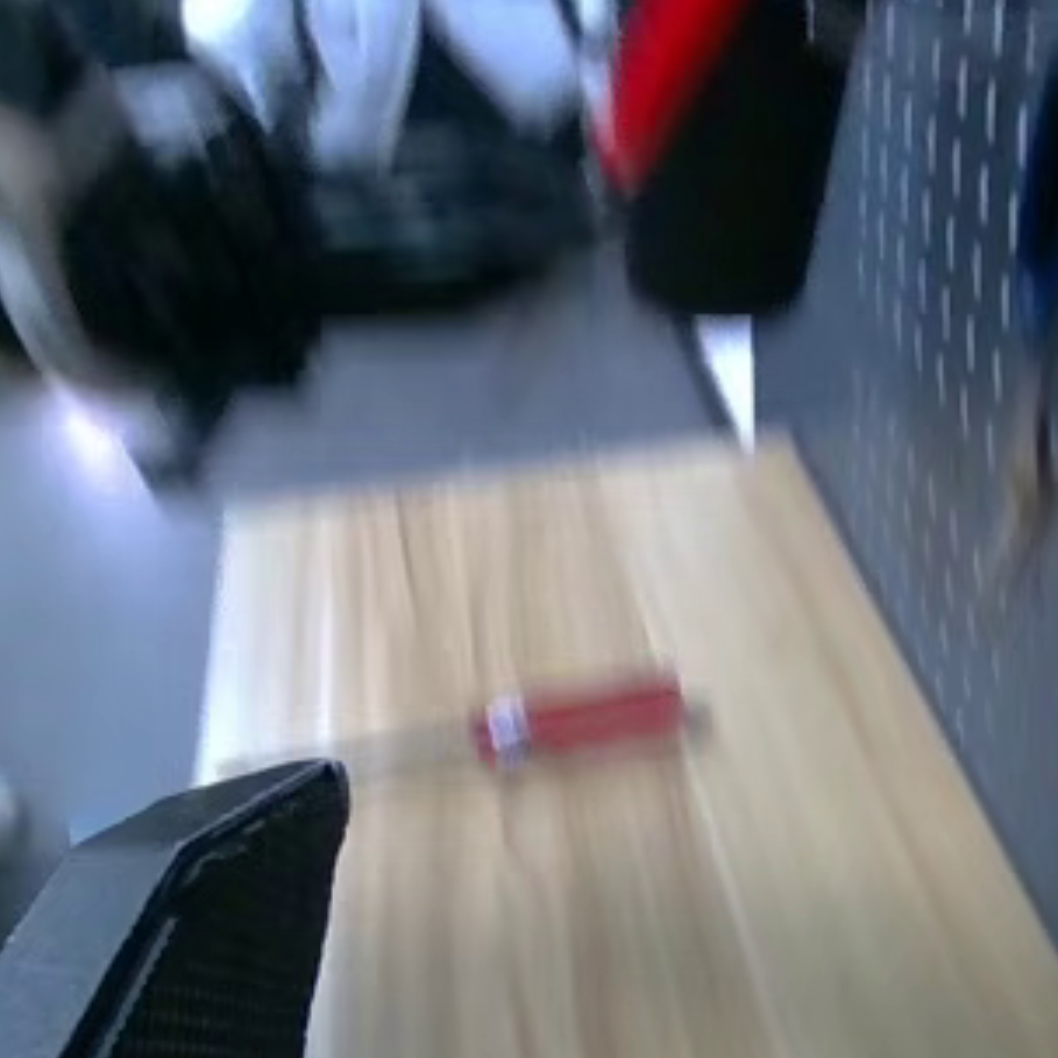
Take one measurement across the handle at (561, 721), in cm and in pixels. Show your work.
True span: about 8.6 cm
Opposite edges: (473, 738), (682, 698)
Apparent span = sqrt((682 - 473)^2 + (738 - 698)^2) = 213 px
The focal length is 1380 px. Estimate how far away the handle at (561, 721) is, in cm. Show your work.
Depth = focal length * true span / apparent span = 1380 * 8.6 / 213 = 55.7 cm
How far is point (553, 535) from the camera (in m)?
0.67
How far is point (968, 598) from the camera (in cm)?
49.6
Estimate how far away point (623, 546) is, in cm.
66.1
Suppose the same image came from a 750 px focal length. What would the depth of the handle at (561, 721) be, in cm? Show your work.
Depth = focal length * true span / apparent span = 750 * 8.6 / 213 = 30.3 cm
